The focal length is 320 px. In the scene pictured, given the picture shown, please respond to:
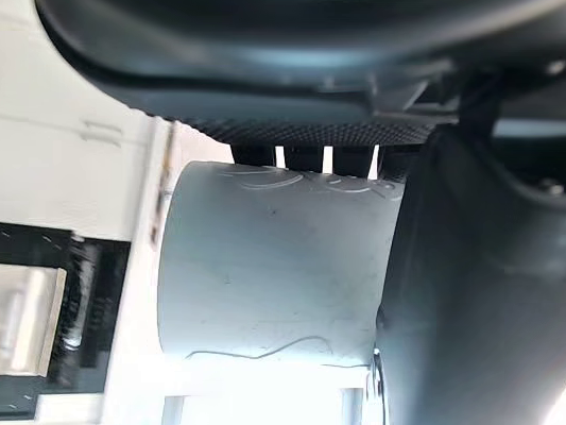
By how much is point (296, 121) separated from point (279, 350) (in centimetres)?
5.7

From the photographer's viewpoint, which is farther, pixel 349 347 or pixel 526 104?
pixel 349 347

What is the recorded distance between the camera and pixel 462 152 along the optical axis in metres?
0.044

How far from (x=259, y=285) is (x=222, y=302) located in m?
0.011

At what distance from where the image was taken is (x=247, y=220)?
88 millimetres

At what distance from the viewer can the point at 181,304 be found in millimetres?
85

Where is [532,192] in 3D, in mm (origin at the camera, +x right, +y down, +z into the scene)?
(30, -2, 36)

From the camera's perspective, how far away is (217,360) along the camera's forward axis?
0.284 ft

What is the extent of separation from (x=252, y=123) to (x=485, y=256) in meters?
0.054

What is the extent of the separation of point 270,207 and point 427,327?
0.052 m

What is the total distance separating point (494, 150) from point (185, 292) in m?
0.076

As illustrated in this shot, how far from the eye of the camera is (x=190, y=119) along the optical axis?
2.74 inches

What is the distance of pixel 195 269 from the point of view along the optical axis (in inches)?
3.34

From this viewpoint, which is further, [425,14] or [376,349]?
[376,349]

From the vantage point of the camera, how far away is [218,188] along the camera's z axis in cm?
9.3

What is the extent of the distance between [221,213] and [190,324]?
3.1cm

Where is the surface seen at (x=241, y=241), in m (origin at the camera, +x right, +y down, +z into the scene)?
(-0.011, 0.008, 0.086)

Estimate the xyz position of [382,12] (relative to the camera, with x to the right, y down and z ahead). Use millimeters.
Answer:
(13, -26, 41)

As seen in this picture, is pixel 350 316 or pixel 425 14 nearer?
pixel 425 14

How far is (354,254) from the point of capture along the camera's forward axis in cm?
8.2

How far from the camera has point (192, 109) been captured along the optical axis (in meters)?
0.064
